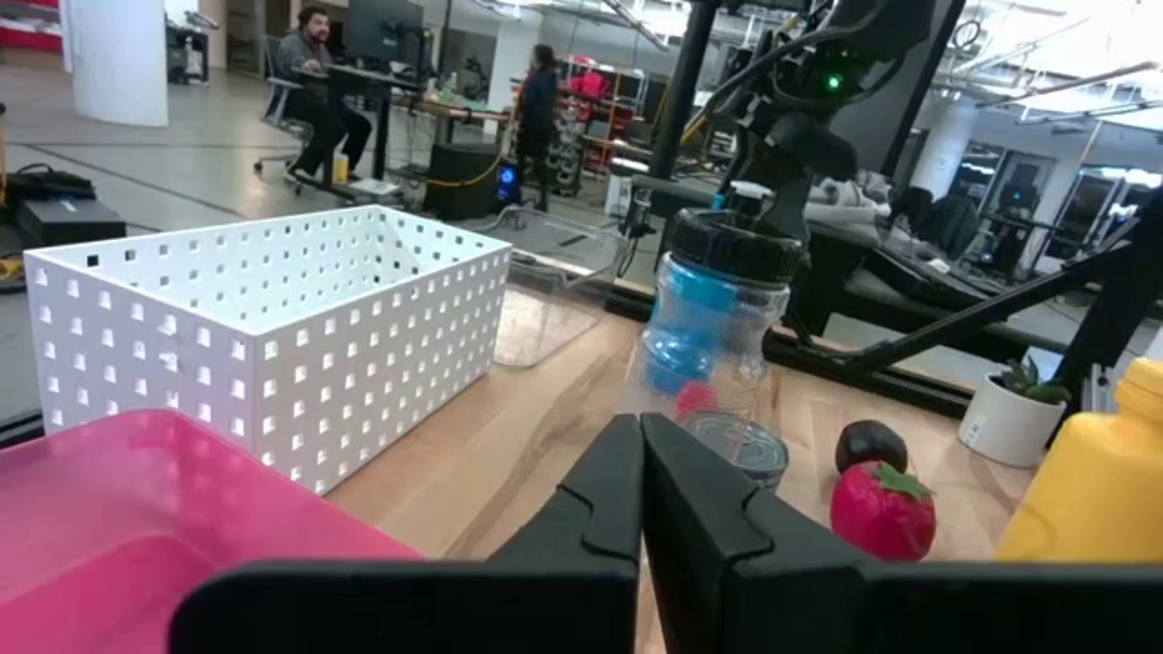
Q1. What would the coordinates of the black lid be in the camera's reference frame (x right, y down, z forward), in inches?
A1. 2.5, -1.7, 11.0

